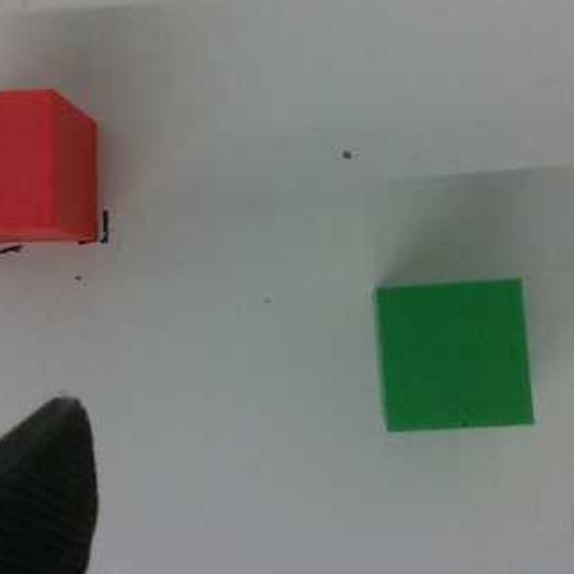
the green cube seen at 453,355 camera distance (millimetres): 271
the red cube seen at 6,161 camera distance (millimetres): 267
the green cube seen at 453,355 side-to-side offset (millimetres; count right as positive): +48
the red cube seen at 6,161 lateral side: left
